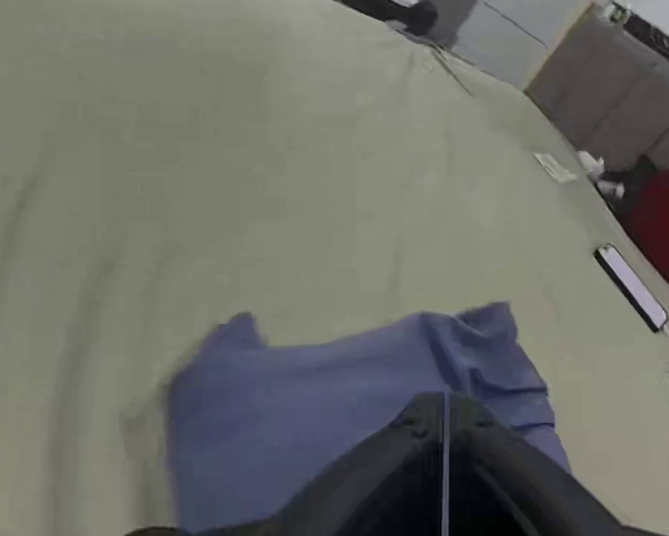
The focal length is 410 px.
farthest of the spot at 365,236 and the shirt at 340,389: The spot at 365,236.
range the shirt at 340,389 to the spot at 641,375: 38 cm.
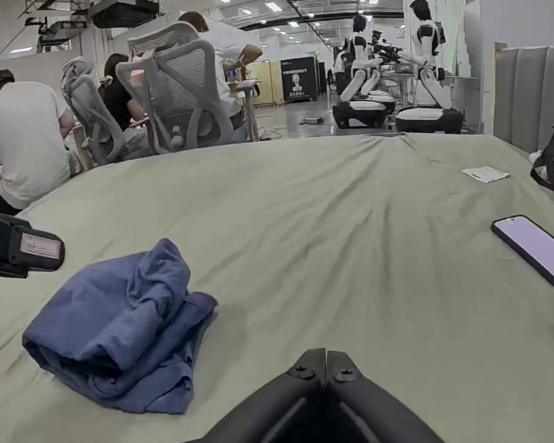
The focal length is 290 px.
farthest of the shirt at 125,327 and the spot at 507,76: The spot at 507,76.
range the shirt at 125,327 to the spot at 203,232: 27 cm.
